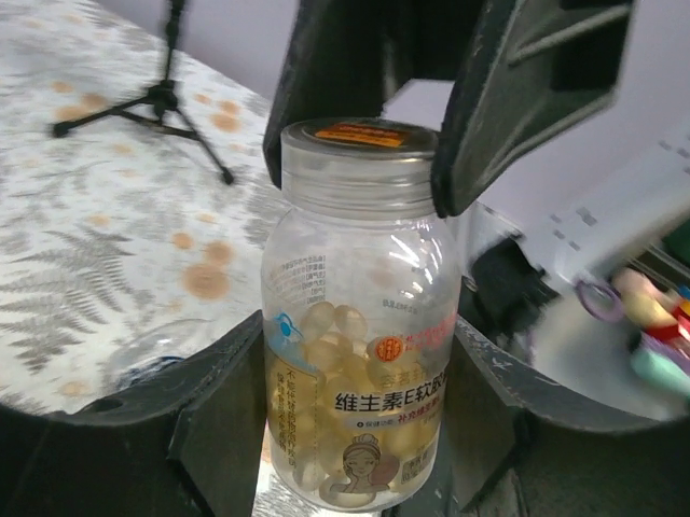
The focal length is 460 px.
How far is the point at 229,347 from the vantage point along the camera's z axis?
110 millimetres

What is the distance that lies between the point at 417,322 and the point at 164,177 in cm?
50.7

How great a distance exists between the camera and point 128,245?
466 mm

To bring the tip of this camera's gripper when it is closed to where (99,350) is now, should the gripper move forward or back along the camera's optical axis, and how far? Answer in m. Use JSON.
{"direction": "forward", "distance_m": 0.239}

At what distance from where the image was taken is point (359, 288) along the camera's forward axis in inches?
3.90

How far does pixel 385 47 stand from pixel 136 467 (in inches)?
4.53

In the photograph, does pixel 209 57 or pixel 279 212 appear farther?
pixel 209 57

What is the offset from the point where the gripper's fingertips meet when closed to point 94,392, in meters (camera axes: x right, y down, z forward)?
(-0.199, 0.085, 0.217)

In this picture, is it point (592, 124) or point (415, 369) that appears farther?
point (592, 124)

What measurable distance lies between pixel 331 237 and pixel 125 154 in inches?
20.57

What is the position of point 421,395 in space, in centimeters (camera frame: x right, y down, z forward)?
(1.8, 3.3, 11.0)

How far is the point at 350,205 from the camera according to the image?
0.095m

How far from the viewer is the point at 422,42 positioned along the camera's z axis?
13.8cm

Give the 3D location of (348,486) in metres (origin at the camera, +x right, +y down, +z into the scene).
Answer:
(0.001, 0.057, 0.114)

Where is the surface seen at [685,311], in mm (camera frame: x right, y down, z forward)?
(539, 84, 706)

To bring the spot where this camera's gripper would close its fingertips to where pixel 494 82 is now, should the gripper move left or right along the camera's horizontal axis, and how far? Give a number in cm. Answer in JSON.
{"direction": "right", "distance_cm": 2.8}

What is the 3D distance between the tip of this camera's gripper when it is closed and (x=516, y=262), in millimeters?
355

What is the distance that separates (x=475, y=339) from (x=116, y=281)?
40.2 cm

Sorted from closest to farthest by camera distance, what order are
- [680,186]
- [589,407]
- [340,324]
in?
[589,407]
[340,324]
[680,186]

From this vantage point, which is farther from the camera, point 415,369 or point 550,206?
point 550,206

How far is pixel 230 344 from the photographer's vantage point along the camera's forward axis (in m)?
0.112

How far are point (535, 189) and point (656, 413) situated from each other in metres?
0.379

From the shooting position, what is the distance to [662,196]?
1.266 feet

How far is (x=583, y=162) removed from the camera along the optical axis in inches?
27.96

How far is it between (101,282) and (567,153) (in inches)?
26.05

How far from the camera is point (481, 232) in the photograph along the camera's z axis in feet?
2.440

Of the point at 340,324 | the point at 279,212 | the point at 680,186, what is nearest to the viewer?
the point at 340,324
